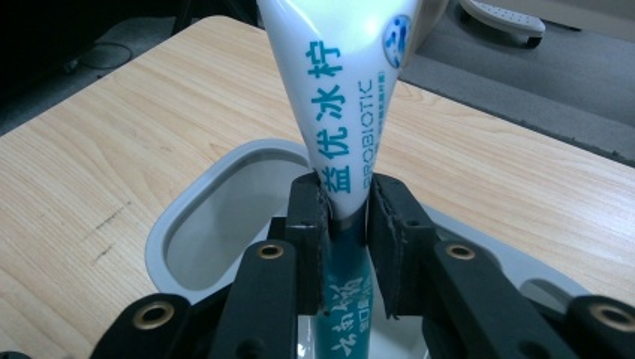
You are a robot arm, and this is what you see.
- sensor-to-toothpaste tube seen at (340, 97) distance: 72 millimetres.
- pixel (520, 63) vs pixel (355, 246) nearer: Pixel (355, 246).
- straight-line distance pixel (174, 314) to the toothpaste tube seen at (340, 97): 54 millimetres.
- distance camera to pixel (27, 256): 223 millimetres.
